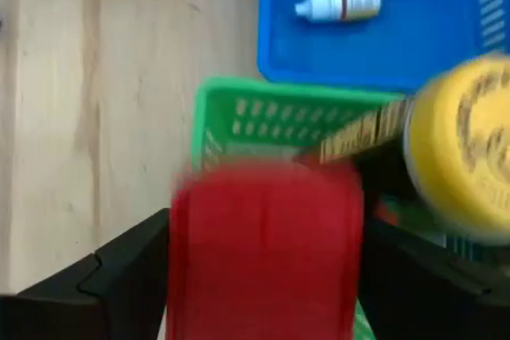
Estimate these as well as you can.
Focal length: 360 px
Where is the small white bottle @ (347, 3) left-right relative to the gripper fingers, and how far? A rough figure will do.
6 cm right, roughly.
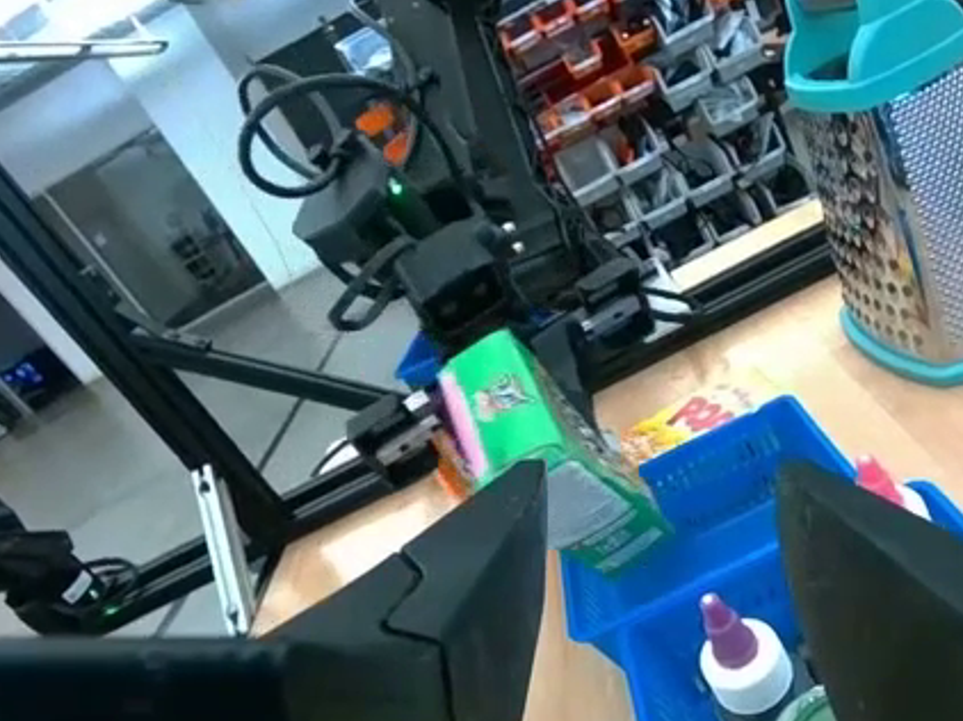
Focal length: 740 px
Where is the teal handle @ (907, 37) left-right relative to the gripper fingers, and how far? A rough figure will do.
15 cm right, roughly.
